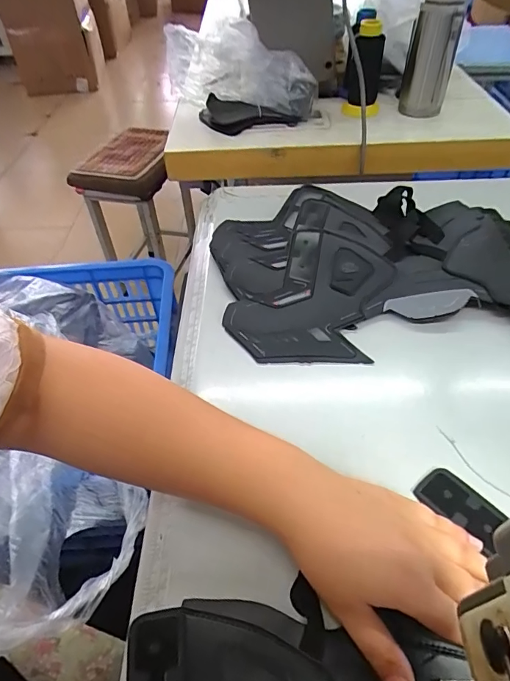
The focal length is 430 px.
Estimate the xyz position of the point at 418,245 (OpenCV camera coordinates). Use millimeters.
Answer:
(182, -105, 479)

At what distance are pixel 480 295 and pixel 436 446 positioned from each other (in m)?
0.167

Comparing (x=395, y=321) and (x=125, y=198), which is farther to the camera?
(x=125, y=198)

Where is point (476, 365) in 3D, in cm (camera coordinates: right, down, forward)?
(22.7, 2.5, 44.0)

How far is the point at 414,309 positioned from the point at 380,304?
0.034 metres

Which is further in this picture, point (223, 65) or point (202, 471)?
point (223, 65)

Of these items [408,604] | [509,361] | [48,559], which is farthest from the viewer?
[509,361]

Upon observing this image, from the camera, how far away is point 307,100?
0.655m

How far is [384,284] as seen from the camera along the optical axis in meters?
0.456

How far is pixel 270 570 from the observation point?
0.293 metres

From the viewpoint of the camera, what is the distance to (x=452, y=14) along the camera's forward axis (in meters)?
0.641

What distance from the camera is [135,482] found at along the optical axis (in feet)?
0.992

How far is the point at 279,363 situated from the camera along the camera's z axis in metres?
0.416

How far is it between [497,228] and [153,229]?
3.236ft

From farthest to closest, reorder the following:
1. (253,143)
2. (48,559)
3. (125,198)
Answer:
(125,198)
(253,143)
(48,559)

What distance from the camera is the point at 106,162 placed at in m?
1.258

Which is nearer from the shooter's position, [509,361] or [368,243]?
[509,361]

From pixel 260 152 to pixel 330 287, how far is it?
291mm

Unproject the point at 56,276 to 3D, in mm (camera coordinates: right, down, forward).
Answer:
(-340, -109, 735)

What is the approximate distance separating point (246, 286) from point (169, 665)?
1.098ft

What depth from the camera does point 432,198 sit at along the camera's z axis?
66.0 cm

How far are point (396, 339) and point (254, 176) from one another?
1.207ft

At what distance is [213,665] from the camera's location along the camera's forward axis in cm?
25.8
